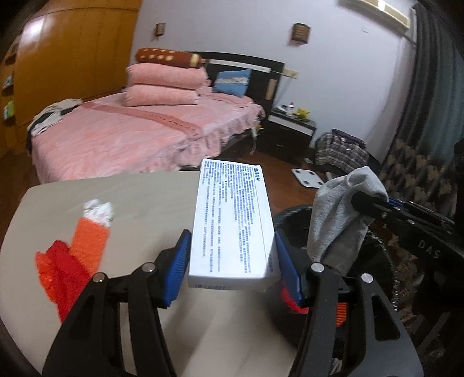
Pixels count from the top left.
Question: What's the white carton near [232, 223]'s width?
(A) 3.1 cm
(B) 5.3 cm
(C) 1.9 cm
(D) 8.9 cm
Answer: (B) 5.3 cm

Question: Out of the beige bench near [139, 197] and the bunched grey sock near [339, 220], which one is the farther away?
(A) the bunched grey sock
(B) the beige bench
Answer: (B) the beige bench

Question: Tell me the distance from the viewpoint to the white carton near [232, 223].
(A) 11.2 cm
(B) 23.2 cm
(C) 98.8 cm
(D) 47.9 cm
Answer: (A) 11.2 cm

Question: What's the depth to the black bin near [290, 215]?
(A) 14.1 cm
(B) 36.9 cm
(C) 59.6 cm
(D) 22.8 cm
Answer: (B) 36.9 cm

